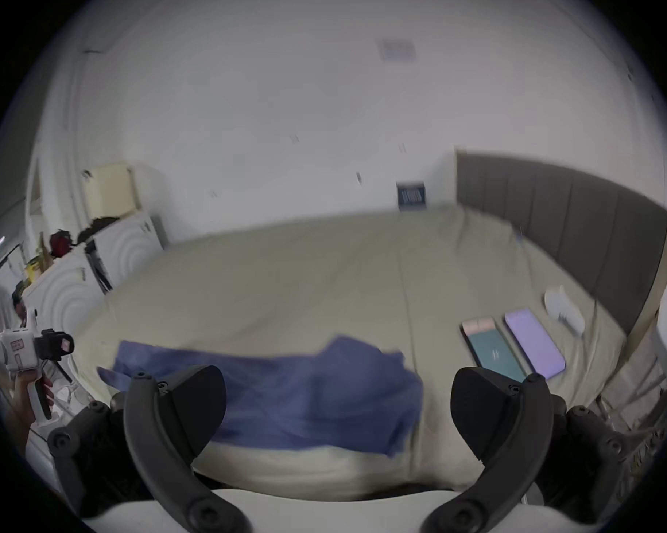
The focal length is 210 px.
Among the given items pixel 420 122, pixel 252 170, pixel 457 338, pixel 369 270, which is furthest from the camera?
pixel 252 170

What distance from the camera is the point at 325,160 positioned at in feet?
3.61

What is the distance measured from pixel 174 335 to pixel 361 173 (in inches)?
45.74

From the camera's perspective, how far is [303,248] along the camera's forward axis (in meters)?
0.72

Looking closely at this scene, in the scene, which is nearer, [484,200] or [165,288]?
[165,288]

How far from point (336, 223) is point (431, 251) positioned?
1.584 feet

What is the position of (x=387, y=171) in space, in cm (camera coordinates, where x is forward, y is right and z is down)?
(110.7, 31.3, -55.7)

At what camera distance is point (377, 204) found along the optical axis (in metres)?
1.21

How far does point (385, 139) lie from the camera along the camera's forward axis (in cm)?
101.5

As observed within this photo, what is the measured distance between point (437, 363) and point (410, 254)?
350 mm

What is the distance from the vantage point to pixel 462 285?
1.349ft

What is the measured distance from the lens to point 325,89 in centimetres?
88.7

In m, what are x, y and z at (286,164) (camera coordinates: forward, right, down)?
(1.120, -0.280, -0.610)

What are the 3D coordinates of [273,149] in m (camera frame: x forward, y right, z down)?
(1.076, -0.358, -0.699)

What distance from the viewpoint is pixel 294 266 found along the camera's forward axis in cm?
61.2

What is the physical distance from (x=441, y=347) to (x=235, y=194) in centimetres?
137.9

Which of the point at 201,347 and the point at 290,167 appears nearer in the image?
the point at 201,347

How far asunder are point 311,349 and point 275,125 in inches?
47.79

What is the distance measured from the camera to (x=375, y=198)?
46.83 inches

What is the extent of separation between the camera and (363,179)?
114.0 centimetres

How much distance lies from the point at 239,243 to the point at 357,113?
0.95m

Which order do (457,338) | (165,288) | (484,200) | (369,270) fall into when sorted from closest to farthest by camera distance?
(457,338) → (369,270) → (165,288) → (484,200)

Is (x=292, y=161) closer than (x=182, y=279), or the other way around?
(x=182, y=279)
